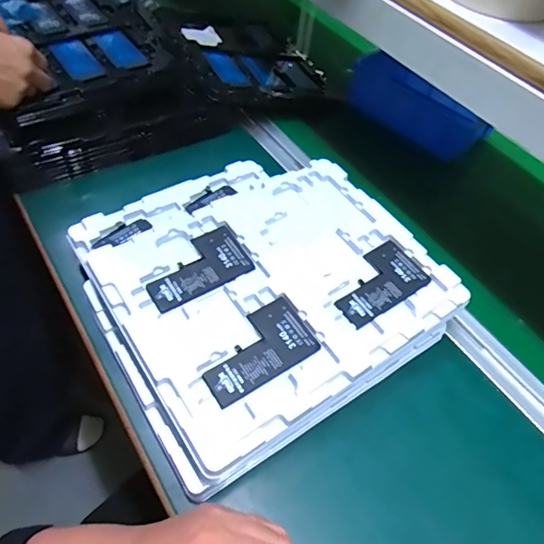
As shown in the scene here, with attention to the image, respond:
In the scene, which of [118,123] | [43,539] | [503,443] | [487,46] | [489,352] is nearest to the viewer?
[43,539]

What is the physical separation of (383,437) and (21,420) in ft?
3.08

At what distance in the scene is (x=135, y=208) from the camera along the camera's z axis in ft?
1.52

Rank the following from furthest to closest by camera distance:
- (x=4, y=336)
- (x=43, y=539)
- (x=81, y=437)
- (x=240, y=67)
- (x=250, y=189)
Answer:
(x=81, y=437) > (x=4, y=336) > (x=240, y=67) > (x=250, y=189) > (x=43, y=539)

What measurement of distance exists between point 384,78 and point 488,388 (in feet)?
1.35

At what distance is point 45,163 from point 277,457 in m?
0.40

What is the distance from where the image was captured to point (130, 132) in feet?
1.76

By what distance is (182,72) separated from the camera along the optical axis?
1.939ft

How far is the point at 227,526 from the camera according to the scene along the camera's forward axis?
282 mm

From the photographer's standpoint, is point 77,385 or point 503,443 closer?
point 503,443

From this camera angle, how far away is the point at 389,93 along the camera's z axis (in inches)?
23.50

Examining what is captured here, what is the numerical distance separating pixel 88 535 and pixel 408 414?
0.855ft

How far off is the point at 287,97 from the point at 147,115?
0.19m

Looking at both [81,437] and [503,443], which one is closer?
[503,443]

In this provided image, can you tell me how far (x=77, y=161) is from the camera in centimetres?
52.2

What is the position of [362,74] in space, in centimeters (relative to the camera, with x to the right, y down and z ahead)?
(12.9, -28.2, 64.1)

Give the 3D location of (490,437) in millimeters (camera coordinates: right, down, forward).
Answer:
(187, 141, 384)

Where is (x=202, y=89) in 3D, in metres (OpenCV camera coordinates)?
(-0.089, -0.234, 0.576)

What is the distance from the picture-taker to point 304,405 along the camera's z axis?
33.7cm

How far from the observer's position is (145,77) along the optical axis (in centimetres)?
56.3

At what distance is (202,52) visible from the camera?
0.64 m

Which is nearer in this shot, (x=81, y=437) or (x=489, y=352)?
(x=489, y=352)

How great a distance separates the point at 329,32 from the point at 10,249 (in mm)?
779
